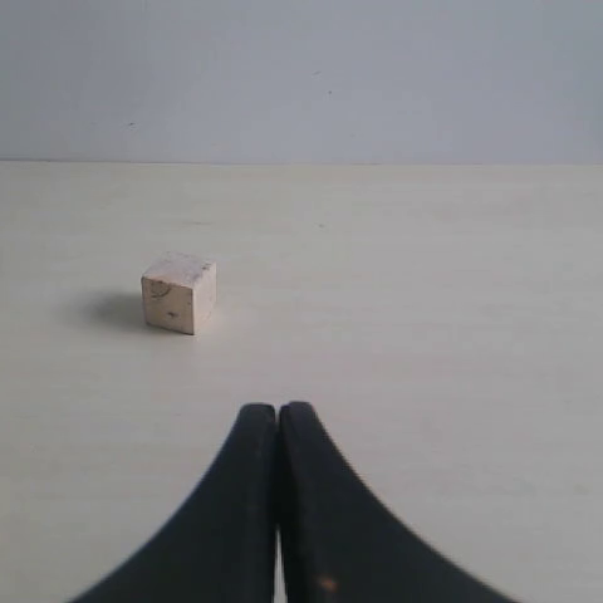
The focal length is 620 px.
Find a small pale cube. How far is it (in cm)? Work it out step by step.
Position in the image: (177, 290)
Edge pixels: (179, 254), (179, 332)
Apparent size = 332 - 254 = 78 px
Actual size: about 5.6 cm
Depth = focal length * actual size / apparent size = 620 * 5.6 / 78 = 44.5 cm
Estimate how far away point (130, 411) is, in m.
0.373
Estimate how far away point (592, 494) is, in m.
0.332
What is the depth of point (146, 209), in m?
0.597
